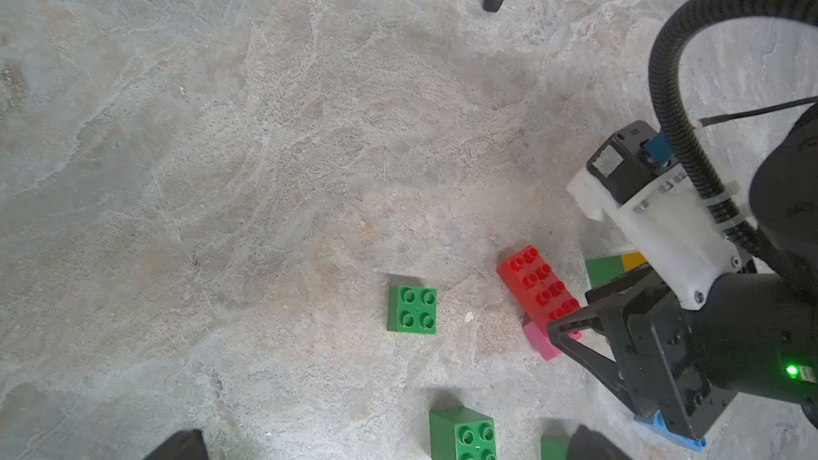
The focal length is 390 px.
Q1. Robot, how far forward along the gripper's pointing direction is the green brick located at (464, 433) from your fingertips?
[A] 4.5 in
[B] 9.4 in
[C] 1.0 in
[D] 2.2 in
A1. [A]

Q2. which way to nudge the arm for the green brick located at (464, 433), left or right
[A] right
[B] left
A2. [A]

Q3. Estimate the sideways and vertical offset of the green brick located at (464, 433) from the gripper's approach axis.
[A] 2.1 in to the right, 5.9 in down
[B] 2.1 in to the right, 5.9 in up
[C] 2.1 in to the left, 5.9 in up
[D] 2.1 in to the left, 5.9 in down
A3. [A]

